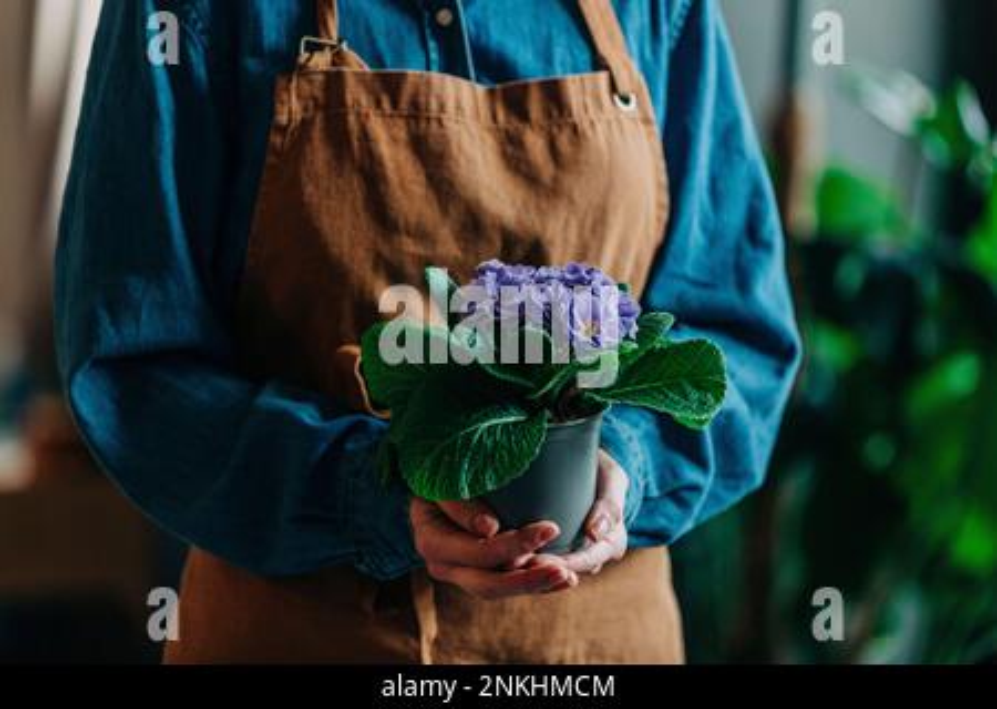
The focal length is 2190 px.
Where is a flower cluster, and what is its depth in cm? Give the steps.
Position in the image: (561, 302)
Endpoints: (475, 280), (636, 322)
Apparent size = √((636 − 475)² + (322 − 280)²) = 166 px
Real size ≈ 10.5 cm
Distance from the camera = focal length × real size ÷ apparent size = 2190 × 10.5 ÷ 166 = 138.5 cm
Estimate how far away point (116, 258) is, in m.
1.60
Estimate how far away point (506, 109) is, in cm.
167.2
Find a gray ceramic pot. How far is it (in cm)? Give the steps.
Position in the image: (554, 484)
Endpoints: (515, 528), (599, 415)
Apparent size = √((599 − 515)² + (528 − 415)²) = 141 px
Real size ≈ 9.3 cm
Distance from the camera = focal length × real size ÷ apparent size = 2190 × 9.3 ÷ 141 = 144.4 cm
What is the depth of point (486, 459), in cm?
139.0
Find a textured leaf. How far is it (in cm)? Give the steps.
Position in the image: (464, 444)
Endpoints: (397, 446), (543, 439)
Apparent size = √((543 − 397)² + (446 − 439)²) = 146 px
Real size ≈ 9.3 cm
Distance from the camera = focal length × real size ÷ apparent size = 2190 × 9.3 ÷ 146 = 139.5 cm
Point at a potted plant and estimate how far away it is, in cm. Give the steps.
Position in the image: (526, 386)
Endpoints: (375, 404), (721, 355)
Apparent size = √((721 − 375)² + (404 − 355)²) = 349 px
Real size ≈ 22.4 cm
Distance from the camera = focal length × real size ÷ apparent size = 2190 × 22.4 ÷ 349 = 140.6 cm
